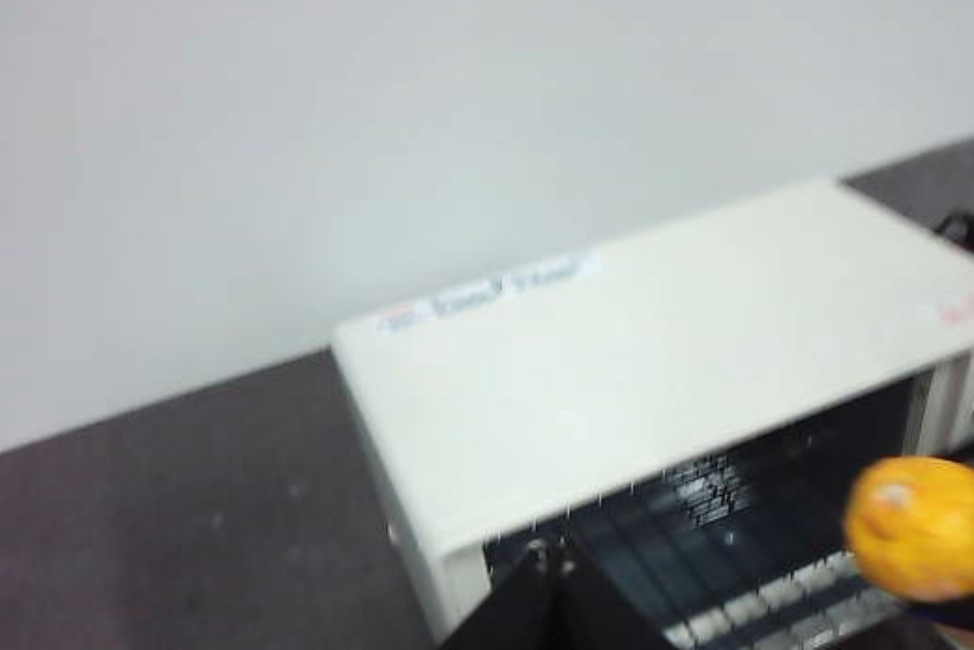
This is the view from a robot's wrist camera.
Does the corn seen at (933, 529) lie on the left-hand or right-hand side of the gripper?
That's right.
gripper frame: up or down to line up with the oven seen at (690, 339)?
It's down in the gripper's frame.
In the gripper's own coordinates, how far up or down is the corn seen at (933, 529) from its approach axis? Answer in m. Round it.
It's 0.05 m down.
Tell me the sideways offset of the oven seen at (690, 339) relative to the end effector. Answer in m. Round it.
Probably 0.07 m right.
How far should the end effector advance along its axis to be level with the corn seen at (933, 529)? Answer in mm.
104 mm along the approach axis.
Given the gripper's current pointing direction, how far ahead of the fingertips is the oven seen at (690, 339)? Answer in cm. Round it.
About 34 cm.
